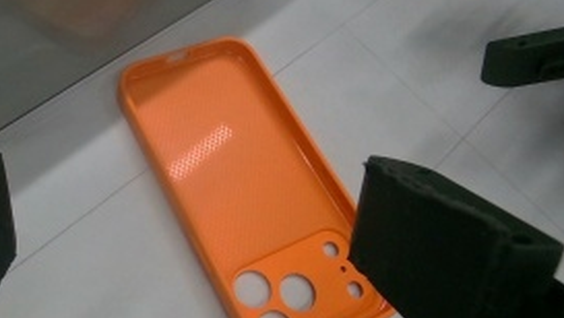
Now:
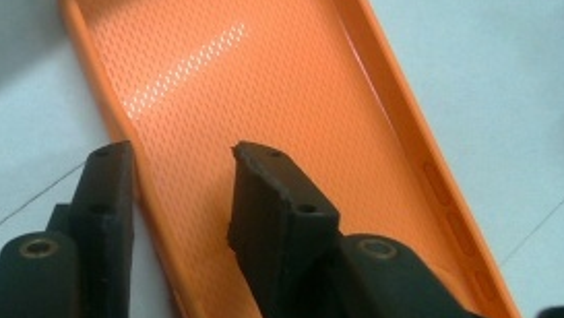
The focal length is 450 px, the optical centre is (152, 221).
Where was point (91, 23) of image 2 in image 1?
[139, 107]
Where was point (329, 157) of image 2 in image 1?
[269, 170]
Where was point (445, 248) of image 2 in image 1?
[342, 216]
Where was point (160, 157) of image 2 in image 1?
[176, 172]
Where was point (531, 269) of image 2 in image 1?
hidden
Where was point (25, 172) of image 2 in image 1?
[106, 183]
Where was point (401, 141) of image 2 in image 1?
[309, 160]
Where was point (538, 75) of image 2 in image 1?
[387, 123]
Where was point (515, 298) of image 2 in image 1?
hidden
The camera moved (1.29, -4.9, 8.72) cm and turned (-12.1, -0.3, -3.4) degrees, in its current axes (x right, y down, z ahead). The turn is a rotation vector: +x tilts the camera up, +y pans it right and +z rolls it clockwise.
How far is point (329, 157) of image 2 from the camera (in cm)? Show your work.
Match in image 1: (269, 170)
Lens distortion: small
Without the rotation = (269, 170) rotated by (12.1, 0.3, 3.4) degrees = (283, 77)
Disparity in y = 77 - 157 = -80 px
Pixels from centre = 77 - 221 = -144 px
Depth = (focal length · move down - pixels from centre · move ahead) / disparity = (450 · (-4.9) - (-144) · 8.72) / (-80) = (-2205 - (-1255.68)) / (-80) = -949.32 / (-80) = 11.9 cm
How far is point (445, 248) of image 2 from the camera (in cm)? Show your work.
Match in image 1: (342, 216)
Lens distortion: small
Without the rotation = (342, 216) rotated by (12.1, 0.3, 3.4) degrees = (352, 131)
Disparity in y = 131 - 248 = -117 px
Pixels from centre = 131 - 221 = -90 px
Depth = (focal length · move down - pixels from centre · move ahead) / disparity = (450 · (-4.9) - (-90) · 8.72) / (-117) = (-2205 - (-784.8)) / (-117) = -1420.2 / (-117) = 12.1 cm
